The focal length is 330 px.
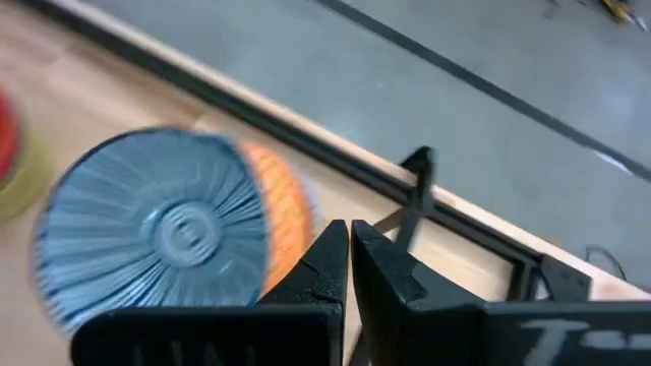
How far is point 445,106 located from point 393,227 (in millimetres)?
1252

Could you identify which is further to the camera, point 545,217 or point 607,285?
point 545,217

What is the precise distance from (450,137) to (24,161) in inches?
55.00

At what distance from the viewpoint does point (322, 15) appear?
1.509m

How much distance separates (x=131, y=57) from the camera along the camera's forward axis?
14.77 inches

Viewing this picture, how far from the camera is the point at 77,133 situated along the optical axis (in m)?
0.343

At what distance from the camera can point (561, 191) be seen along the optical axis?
1425 millimetres

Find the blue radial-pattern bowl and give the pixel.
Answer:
[163,239]

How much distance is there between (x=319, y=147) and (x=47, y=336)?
11.18 inches

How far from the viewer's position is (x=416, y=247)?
1.182 ft

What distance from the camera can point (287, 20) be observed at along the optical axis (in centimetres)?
146.7

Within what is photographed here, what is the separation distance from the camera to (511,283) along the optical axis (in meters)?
0.362

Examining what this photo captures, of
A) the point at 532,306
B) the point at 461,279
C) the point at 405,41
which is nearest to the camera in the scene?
the point at 532,306

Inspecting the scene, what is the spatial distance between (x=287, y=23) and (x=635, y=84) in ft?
5.917

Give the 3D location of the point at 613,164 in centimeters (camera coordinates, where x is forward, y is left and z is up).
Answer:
(151.7, -134.4, 8.6)

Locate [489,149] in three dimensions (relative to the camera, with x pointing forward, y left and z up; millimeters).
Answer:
(1425, -717, 142)

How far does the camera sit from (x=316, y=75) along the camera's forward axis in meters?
1.391

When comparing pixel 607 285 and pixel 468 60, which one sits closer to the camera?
pixel 607 285
